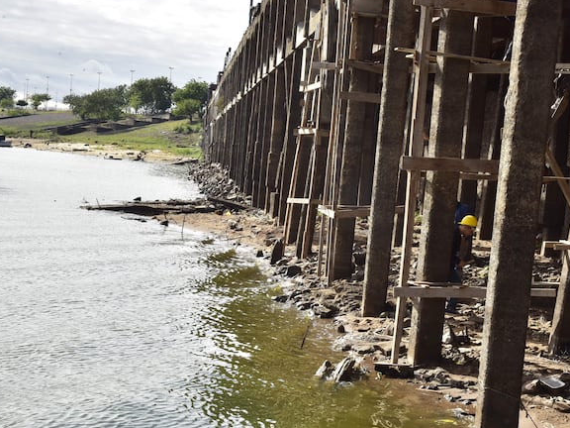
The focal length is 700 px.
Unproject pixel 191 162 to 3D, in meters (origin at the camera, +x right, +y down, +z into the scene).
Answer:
(-9.53, -5.19, 71.32)

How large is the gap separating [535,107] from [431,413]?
10.6ft

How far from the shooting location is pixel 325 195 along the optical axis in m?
12.4

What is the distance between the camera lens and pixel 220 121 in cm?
5875

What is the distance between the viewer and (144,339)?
10.0m

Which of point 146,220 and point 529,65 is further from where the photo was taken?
point 146,220

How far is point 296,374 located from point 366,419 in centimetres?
158

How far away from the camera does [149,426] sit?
6.90m

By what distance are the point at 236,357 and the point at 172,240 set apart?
11.2 m

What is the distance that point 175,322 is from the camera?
10988 millimetres

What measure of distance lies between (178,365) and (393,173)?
3845mm

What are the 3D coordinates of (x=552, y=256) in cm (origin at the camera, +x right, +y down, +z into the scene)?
(458, 72, 1195)

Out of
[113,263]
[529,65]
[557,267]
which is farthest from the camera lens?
[113,263]

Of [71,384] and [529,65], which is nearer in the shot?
[529,65]

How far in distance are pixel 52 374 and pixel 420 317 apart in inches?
173

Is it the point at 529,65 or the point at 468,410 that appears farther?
the point at 468,410

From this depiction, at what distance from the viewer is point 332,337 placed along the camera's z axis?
393 inches

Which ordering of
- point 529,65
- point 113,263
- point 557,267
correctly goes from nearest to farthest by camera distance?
point 529,65, point 557,267, point 113,263

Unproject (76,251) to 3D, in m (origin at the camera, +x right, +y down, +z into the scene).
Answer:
(-5.24, 0.93, 17.65)

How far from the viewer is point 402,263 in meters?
7.57

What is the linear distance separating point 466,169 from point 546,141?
1494 millimetres

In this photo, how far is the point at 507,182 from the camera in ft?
18.4

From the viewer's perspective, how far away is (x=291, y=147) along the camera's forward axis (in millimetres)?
18284
